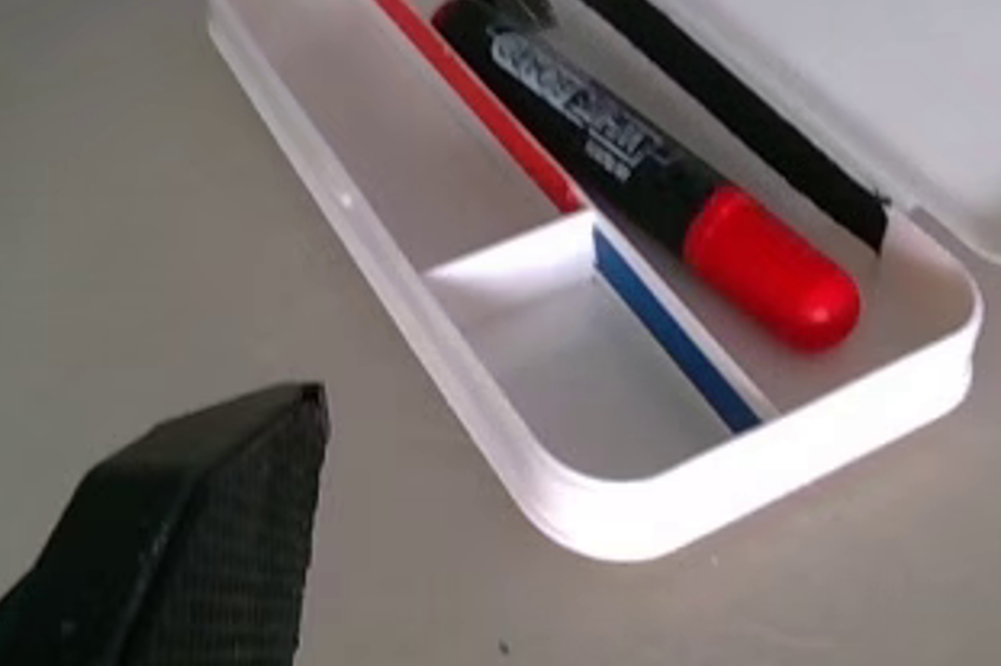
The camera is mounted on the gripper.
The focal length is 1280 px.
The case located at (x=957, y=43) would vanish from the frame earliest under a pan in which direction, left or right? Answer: left
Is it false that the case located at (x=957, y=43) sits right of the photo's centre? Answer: no
